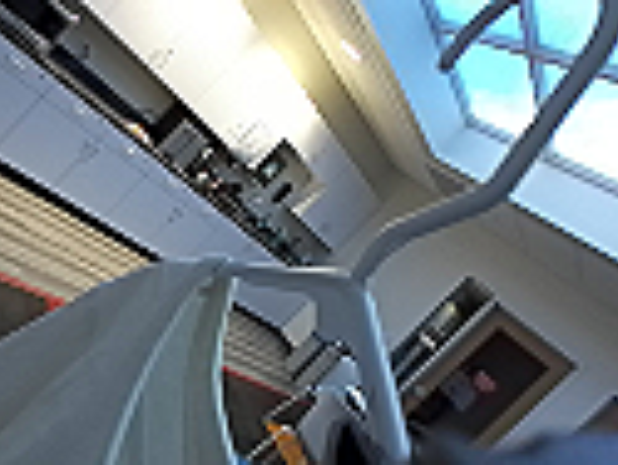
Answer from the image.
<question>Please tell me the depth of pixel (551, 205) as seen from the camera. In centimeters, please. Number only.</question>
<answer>446.6</answer>
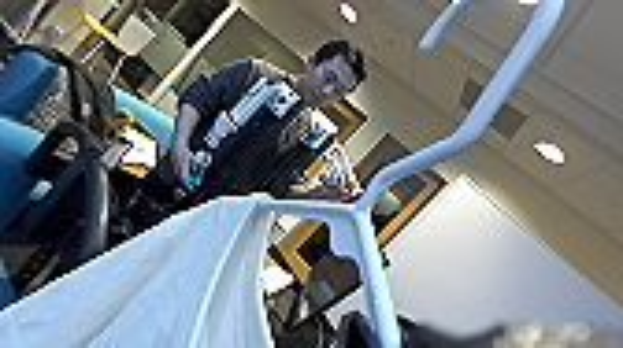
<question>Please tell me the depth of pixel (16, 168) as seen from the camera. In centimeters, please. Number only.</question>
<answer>84.7</answer>
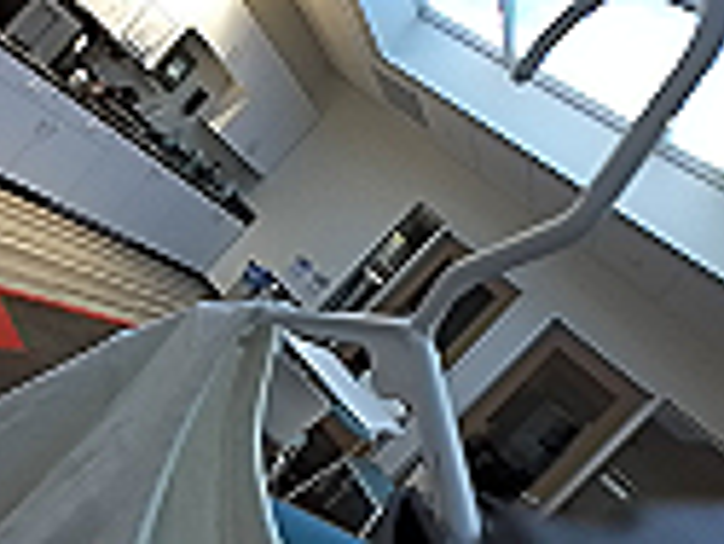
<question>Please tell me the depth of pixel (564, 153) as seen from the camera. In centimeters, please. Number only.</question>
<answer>437.1</answer>
